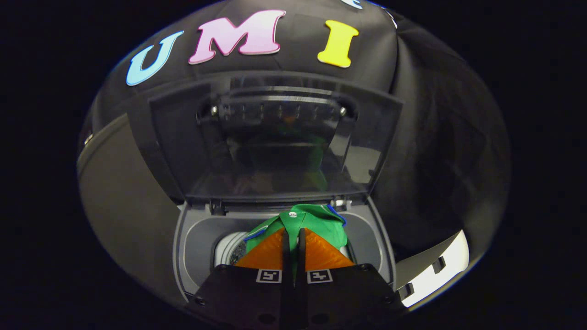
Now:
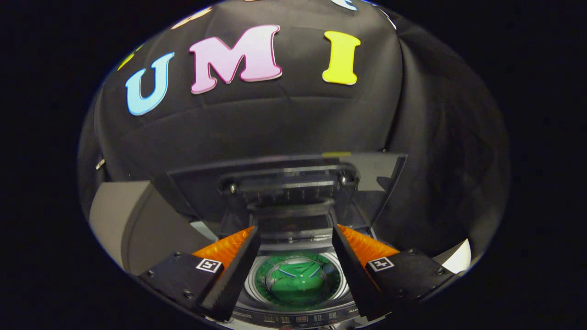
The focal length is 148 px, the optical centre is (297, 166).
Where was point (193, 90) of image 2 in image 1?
[191, 61]
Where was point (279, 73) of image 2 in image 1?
[277, 49]
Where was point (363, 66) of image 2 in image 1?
[358, 53]
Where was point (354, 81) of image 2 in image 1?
[347, 65]
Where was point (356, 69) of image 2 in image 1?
[351, 55]
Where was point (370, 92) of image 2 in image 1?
[362, 76]
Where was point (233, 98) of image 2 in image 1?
[227, 68]
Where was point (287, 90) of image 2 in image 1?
[282, 64]
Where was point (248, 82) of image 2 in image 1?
[245, 55]
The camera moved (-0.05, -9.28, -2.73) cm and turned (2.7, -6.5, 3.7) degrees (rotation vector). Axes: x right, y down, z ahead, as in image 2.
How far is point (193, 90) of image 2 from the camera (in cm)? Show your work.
Same point in image 1: (191, 61)
Lens distortion: too large to triangulate
Estimated depth ≈ 38.9 cm
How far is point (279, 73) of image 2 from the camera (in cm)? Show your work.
Same point in image 1: (277, 49)
Lens distortion: too large to triangulate
Estimated depth ≈ 43.3 cm
